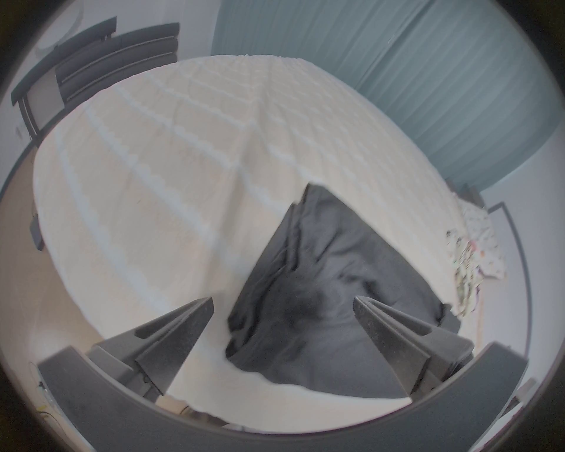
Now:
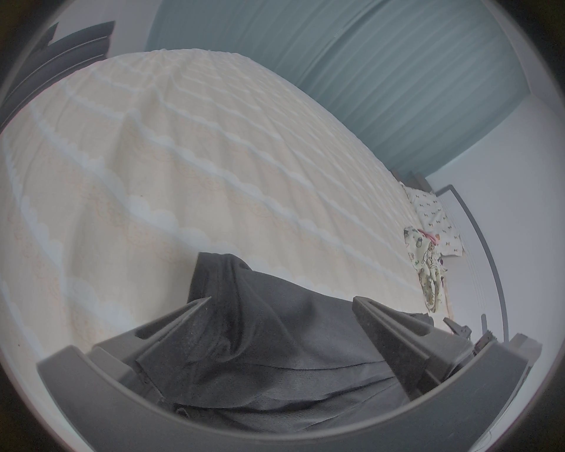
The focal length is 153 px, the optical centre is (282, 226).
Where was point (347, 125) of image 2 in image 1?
[404, 129]
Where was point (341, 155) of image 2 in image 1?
[394, 153]
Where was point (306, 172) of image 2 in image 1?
[365, 158]
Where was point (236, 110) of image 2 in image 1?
[316, 109]
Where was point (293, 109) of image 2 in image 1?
[356, 112]
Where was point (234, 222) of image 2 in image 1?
[323, 172]
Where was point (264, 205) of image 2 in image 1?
[339, 169]
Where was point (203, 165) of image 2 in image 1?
[304, 140]
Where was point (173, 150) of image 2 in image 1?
[286, 128]
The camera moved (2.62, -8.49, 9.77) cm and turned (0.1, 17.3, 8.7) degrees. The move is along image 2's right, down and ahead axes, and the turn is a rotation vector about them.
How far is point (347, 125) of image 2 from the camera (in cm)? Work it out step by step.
Match in image 1: (404, 129)
Lens distortion: too large to triangulate
Estimated depth: about 113.3 cm
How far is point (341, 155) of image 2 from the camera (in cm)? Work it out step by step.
Match in image 1: (394, 153)
Lens distortion: too large to triangulate
Estimated depth: about 42.2 cm
